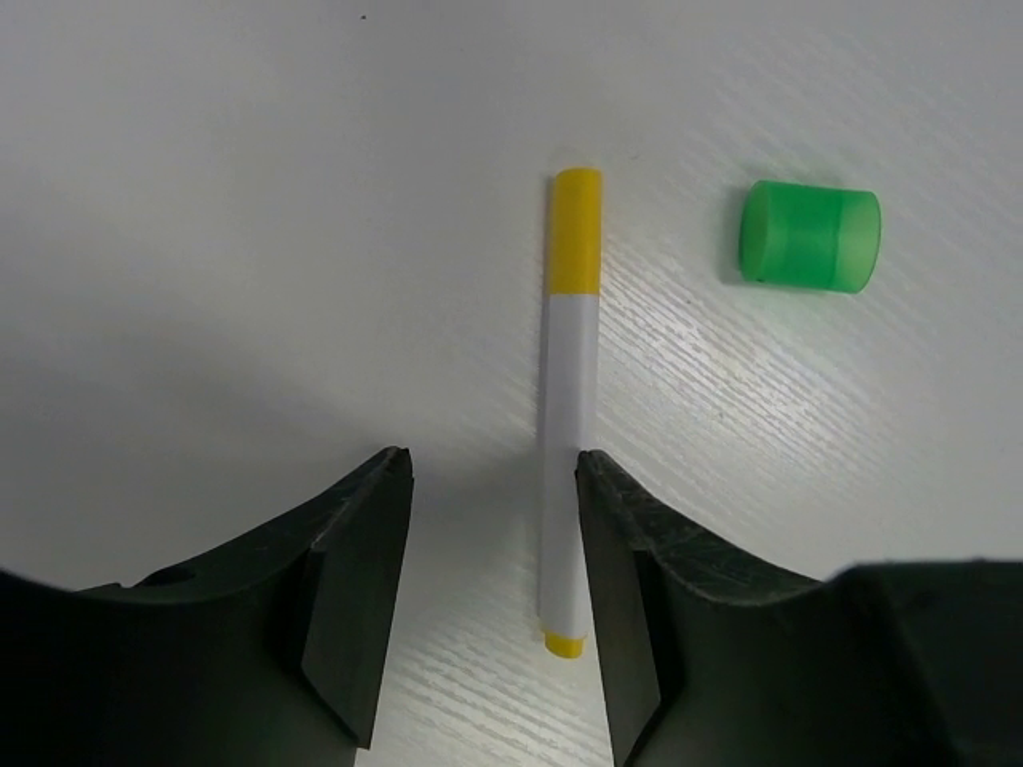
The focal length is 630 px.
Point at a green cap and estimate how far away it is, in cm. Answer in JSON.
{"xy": [808, 235], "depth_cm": 15.4}
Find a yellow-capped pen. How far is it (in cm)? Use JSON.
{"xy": [573, 240], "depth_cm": 15.6}
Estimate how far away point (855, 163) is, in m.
0.170
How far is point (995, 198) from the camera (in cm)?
17.8
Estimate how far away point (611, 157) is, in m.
0.159
